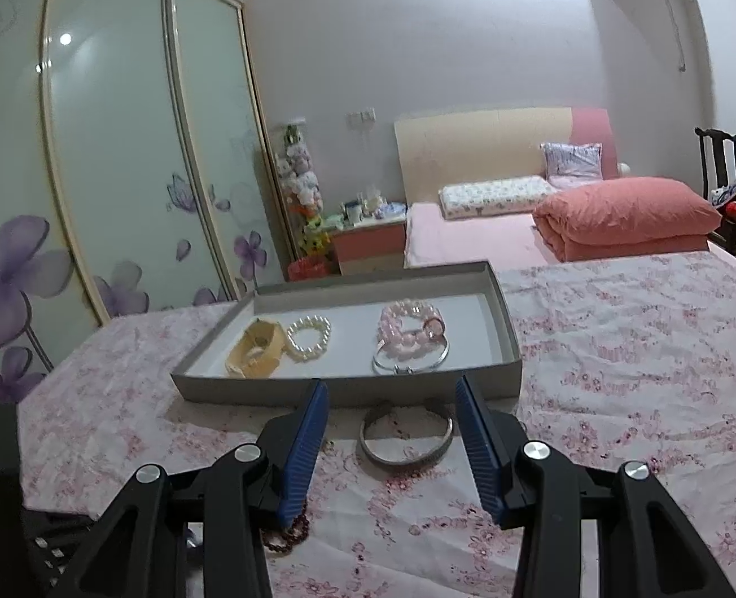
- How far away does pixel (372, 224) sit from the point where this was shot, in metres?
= 2.006
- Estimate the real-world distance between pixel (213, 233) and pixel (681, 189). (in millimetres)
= 2088
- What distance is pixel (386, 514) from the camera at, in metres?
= 0.179
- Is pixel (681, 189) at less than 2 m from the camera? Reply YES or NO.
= YES.
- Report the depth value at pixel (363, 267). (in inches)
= 83.7
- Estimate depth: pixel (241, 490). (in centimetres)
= 6.4
